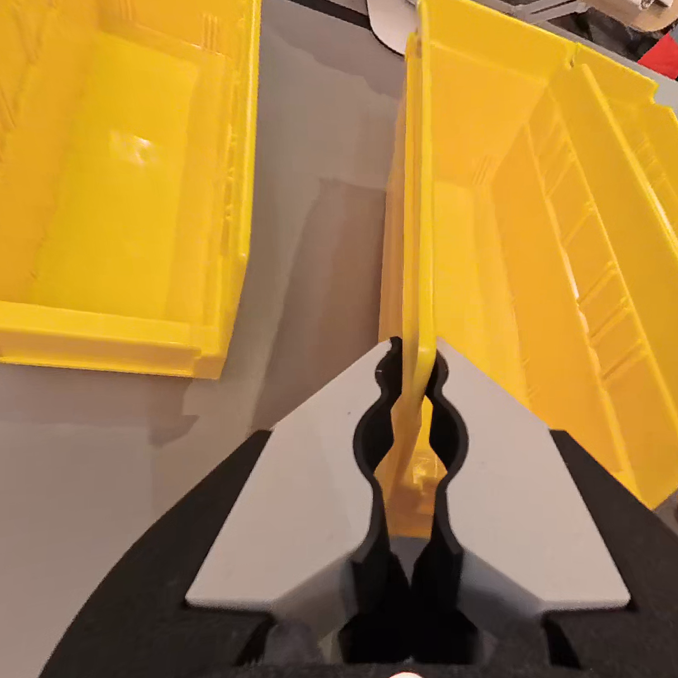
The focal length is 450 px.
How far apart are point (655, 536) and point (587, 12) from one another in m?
3.50

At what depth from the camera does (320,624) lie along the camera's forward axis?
0.215 feet

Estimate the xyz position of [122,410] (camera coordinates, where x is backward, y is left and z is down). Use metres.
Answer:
(-0.237, 0.102, 0.037)

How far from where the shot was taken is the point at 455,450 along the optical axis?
92 millimetres

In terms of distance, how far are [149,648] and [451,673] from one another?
39mm

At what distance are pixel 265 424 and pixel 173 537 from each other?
177mm

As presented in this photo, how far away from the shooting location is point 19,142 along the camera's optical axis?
24.4cm

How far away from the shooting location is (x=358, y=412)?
100mm

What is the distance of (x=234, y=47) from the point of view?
1.205 ft

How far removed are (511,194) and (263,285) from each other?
18.0 cm

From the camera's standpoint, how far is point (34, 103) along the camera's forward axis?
0.853 ft

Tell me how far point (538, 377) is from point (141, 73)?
0.33 meters

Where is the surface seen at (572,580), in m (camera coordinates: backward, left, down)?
(-0.058, -0.034, 0.036)

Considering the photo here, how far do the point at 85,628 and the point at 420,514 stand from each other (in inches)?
5.00

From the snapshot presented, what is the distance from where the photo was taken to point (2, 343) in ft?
0.66

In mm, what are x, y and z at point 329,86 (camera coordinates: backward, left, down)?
(-418, 1, -210)

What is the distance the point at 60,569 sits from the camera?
0.646ft

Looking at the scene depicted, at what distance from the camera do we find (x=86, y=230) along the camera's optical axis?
0.28 metres
